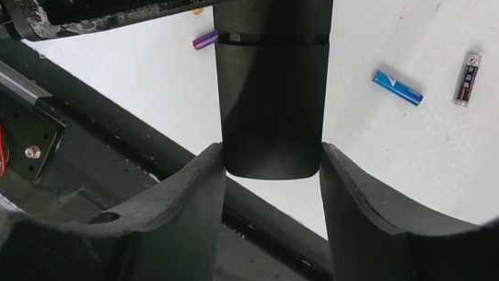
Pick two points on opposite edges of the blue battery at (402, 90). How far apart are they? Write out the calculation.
Physical span: about 4.4 cm
Edges: (374, 74), (421, 101)
Span in pixels = sqrt((421 - 374)^2 + (101 - 74)^2) = 54 px
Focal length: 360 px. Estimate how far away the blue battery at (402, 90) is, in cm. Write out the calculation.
Depth = focal length * physical span / span in pixels = 360 * 4.4 / 54 = 29.3 cm
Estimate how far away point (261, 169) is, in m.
0.140
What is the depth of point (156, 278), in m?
0.066
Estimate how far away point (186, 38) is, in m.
0.335
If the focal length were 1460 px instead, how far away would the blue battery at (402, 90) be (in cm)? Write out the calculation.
Depth = focal length * physical span / span in pixels = 1460 * 4.4 / 54 = 119.0 cm
